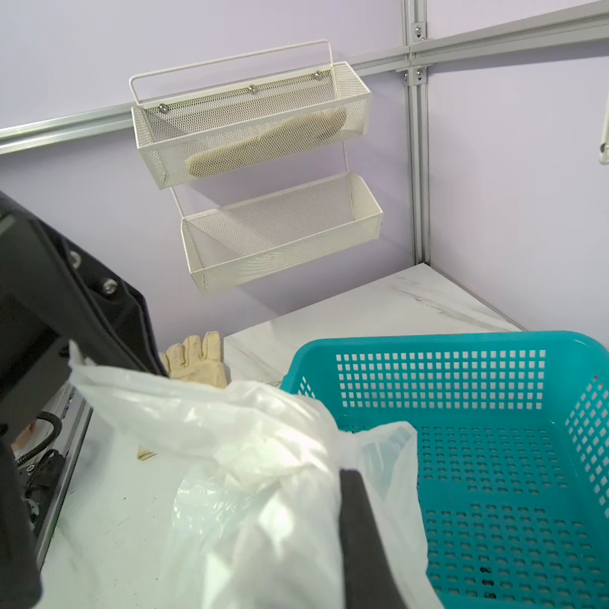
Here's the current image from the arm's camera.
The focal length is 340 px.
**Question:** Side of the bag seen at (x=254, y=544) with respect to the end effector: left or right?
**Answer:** Looks like left.

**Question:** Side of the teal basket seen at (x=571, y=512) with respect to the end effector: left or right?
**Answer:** Looks like right.

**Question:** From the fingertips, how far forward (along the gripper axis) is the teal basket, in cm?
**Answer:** Around 14.7 centimeters forward.

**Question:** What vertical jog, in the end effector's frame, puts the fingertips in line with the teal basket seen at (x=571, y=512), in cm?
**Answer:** It's 24.5 centimeters down.

